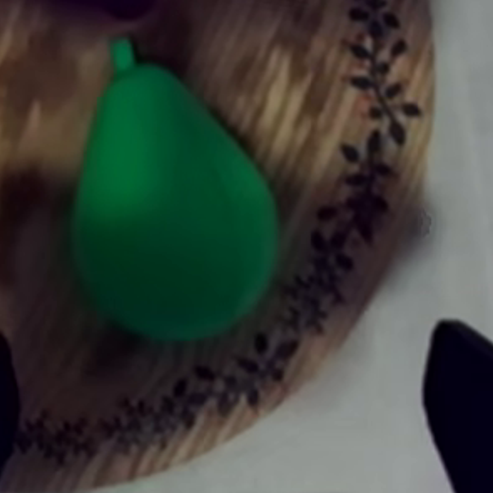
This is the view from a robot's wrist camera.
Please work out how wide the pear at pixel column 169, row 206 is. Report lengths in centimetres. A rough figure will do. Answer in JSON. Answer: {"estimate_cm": 6}
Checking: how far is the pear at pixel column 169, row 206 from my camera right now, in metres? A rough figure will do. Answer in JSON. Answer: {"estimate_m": 0.17}
